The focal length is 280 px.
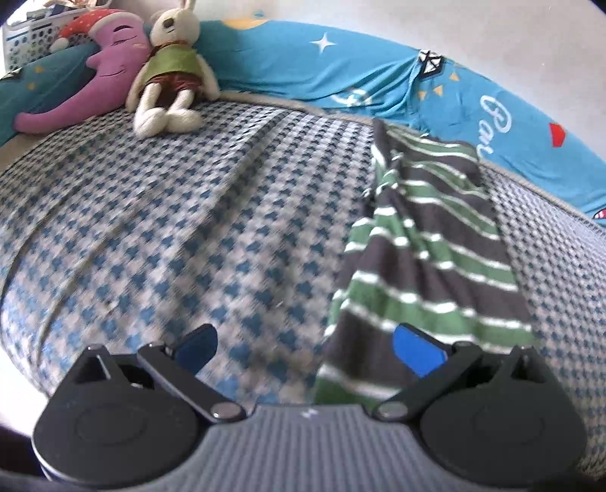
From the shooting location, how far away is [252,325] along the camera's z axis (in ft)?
0.549

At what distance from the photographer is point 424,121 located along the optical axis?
17.00 inches

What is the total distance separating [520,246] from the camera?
0.286 metres

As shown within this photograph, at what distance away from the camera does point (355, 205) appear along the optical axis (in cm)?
27.7

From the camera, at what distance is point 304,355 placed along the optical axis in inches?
6.38

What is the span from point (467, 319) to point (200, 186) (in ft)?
0.871

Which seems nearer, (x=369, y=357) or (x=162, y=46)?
(x=369, y=357)

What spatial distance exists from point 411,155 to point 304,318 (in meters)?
0.271

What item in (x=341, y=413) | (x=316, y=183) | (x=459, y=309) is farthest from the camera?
(x=316, y=183)

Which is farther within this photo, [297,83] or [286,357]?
[297,83]

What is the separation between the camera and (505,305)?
0.202 metres

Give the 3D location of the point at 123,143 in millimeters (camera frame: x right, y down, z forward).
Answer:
(-258, -163, 305)

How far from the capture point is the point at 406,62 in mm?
386

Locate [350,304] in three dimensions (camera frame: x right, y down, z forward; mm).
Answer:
(26, 28, 176)

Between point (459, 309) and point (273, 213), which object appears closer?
point (459, 309)

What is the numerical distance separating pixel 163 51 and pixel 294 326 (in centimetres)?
51.6

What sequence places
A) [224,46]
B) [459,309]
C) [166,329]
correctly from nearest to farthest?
[166,329] → [459,309] → [224,46]

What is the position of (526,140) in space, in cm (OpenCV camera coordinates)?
(43.0, -23.7, 39.7)

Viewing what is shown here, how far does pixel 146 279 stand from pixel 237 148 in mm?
194

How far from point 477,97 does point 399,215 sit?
38.2 centimetres

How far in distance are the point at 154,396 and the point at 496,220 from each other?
0.388 m

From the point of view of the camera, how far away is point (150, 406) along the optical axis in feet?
0.168

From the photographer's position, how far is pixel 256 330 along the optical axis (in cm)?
16.6
